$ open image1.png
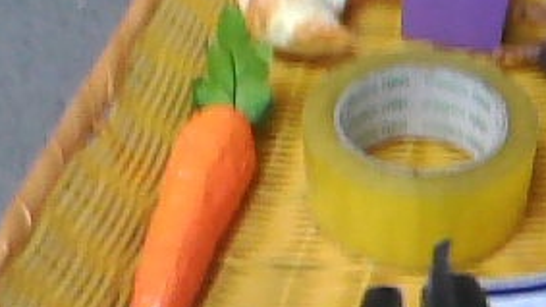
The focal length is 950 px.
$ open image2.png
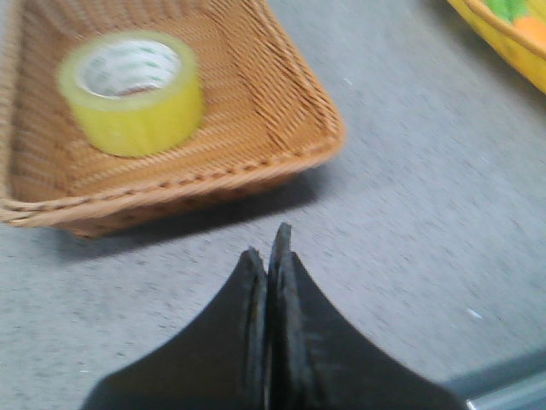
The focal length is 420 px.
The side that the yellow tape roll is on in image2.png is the left.
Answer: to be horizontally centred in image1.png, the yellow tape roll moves left.
